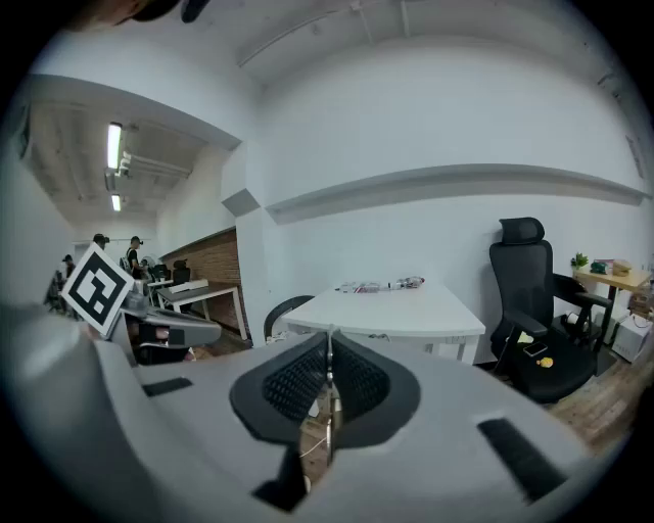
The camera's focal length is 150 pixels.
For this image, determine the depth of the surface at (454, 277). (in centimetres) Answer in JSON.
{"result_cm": 85.3}
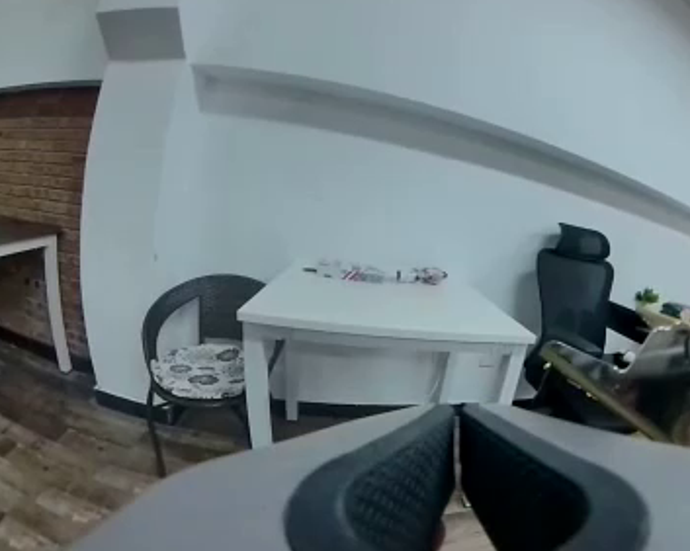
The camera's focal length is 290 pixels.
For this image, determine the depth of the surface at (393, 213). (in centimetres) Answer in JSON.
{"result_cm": 125.5}
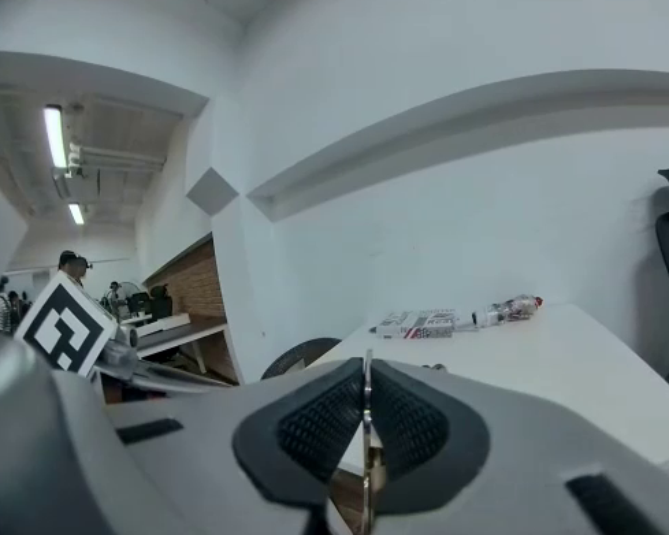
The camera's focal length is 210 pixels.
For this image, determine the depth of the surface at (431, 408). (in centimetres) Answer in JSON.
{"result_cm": 6.0}
